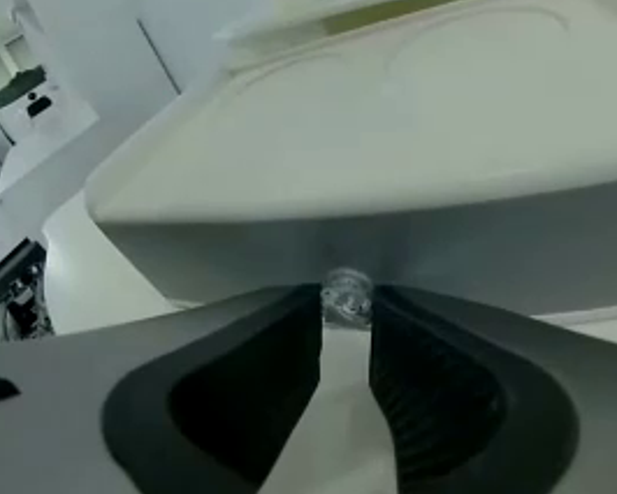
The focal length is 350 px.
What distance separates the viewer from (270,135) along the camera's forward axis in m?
0.139

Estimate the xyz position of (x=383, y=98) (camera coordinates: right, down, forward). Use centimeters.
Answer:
(2.7, -5.3, 11.8)

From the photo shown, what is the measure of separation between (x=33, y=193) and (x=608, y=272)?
3.714 feet

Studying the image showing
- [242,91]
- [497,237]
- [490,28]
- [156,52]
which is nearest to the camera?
[497,237]

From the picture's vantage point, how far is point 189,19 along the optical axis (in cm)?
63.8

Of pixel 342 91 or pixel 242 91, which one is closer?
pixel 342 91

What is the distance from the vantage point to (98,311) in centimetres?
24.2

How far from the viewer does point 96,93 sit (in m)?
0.846

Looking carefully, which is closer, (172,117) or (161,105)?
(172,117)

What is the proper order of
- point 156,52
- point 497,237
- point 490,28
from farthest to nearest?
point 156,52 → point 490,28 → point 497,237

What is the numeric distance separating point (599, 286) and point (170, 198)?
0.152 m

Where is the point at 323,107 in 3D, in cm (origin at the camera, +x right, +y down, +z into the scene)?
(0.5, -5.6, 13.5)

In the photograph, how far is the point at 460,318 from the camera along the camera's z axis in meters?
0.087

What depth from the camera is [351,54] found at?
0.162m

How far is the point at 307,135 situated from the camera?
0.125 m

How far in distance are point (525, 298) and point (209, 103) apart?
197 millimetres

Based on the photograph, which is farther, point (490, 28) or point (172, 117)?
point (172, 117)

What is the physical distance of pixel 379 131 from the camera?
0.351 feet

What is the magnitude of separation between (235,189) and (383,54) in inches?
3.73

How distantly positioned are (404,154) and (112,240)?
147 mm

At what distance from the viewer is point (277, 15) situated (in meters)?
0.288

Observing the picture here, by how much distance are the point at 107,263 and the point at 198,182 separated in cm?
18.8

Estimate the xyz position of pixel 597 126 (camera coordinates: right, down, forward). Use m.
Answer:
(0.071, -0.024, 0.066)
